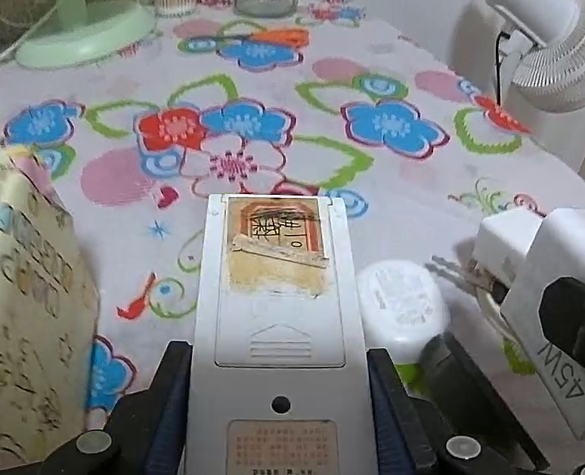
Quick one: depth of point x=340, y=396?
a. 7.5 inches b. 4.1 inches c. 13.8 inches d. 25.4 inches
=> b. 4.1 inches
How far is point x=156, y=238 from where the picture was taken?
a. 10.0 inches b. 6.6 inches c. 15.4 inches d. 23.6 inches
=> a. 10.0 inches
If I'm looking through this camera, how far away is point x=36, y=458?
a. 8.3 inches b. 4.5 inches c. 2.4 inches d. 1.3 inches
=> b. 4.5 inches
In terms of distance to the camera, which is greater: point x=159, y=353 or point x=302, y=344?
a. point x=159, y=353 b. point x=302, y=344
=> a. point x=159, y=353
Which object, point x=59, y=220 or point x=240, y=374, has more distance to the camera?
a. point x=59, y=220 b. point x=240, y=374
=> a. point x=59, y=220
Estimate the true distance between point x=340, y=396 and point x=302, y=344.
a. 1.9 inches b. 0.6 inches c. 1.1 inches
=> b. 0.6 inches
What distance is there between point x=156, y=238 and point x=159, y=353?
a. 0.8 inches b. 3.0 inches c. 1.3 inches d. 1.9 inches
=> b. 3.0 inches
